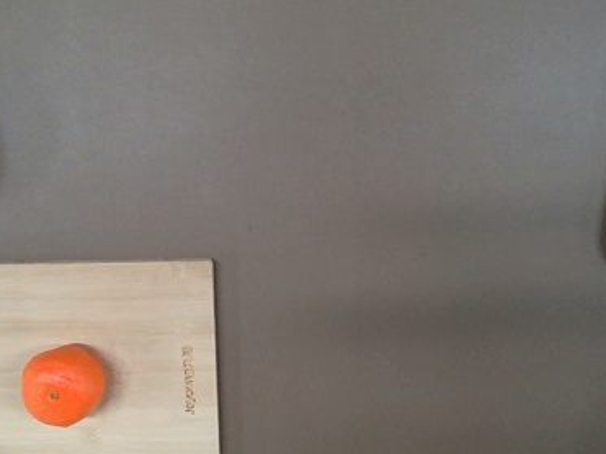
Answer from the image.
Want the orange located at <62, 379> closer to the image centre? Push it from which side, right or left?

left

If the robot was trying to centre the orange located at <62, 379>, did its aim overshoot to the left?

no

